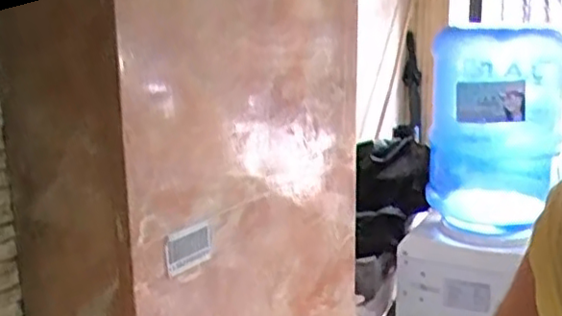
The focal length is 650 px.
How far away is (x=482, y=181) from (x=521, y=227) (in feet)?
0.380

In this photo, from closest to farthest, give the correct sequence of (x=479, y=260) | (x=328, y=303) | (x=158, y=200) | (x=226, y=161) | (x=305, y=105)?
(x=158, y=200), (x=226, y=161), (x=305, y=105), (x=328, y=303), (x=479, y=260)

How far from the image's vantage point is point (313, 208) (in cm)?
79.2

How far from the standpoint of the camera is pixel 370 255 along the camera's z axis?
1241mm

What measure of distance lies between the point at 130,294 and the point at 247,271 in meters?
0.158

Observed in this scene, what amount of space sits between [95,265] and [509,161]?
0.915 m

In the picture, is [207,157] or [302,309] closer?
[207,157]

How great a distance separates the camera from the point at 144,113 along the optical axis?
1.763 ft

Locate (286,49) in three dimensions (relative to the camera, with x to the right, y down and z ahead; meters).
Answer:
(0.006, -0.118, 0.705)

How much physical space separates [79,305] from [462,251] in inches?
32.25

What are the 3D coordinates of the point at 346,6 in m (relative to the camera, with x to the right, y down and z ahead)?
(0.081, -0.187, 0.801)

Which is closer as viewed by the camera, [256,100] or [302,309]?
[256,100]

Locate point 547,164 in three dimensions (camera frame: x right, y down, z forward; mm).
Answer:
(506, 13, 1227)

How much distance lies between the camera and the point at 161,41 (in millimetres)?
540

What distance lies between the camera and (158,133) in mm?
561

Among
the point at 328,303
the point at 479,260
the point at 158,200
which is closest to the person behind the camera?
the point at 158,200

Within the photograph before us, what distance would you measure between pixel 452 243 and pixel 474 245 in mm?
65

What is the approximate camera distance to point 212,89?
2.042ft

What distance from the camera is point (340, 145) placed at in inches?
32.57

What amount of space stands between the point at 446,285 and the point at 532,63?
0.486 meters

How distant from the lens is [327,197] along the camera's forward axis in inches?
32.10

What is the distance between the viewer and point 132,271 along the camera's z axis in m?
0.549
